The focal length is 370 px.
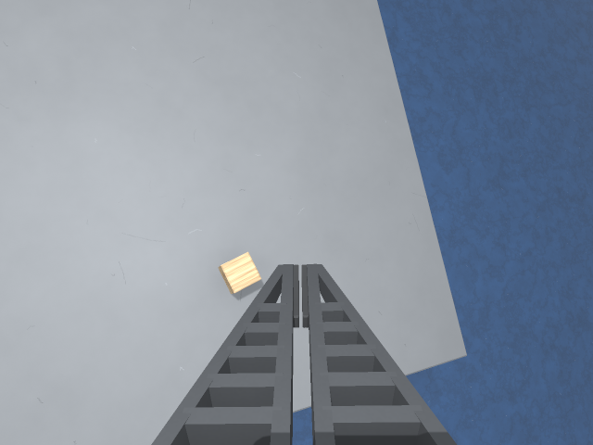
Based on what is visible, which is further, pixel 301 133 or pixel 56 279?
pixel 301 133

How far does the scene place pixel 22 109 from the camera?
370 millimetres

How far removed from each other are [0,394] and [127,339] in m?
0.11

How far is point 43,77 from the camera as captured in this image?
15.02 inches

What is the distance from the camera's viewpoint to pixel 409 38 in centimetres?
150.6

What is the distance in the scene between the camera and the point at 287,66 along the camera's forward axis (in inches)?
18.44

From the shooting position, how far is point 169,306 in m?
0.38

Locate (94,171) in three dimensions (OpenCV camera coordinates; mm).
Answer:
(-205, -52, 379)

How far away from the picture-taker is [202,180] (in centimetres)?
40.9

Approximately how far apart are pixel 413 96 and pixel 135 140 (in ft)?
4.25

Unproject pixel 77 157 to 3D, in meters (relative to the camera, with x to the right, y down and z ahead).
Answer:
(-0.222, -0.066, 0.377)

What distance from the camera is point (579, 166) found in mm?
1655

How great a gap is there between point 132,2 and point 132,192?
8.82 inches

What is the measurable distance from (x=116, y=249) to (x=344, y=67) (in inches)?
14.10

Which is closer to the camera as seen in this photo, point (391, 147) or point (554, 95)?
point (391, 147)

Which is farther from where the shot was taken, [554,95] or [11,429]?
[554,95]

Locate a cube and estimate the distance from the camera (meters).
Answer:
(239, 273), 0.371 meters

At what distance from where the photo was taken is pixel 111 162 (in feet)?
1.26
